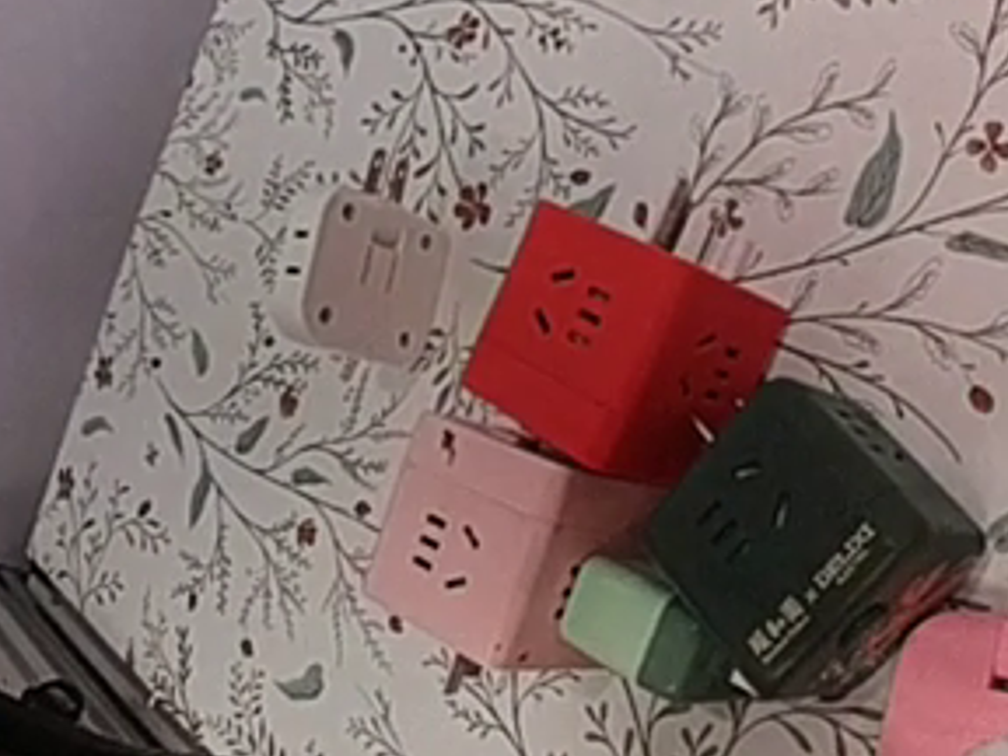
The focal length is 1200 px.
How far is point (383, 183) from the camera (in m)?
0.481
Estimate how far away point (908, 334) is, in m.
0.299
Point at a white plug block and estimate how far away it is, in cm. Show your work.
Pixel: (362, 260)
Edge pixels: (343, 350), (379, 196)
Span in pixels = sqrt((379 - 343)^2 + (350 - 196)^2) = 158 px
True span: about 5.5 cm
Depth = focal length * true span / span in pixels = 1200 * 5.5 / 158 = 41.8 cm
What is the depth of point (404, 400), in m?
0.437
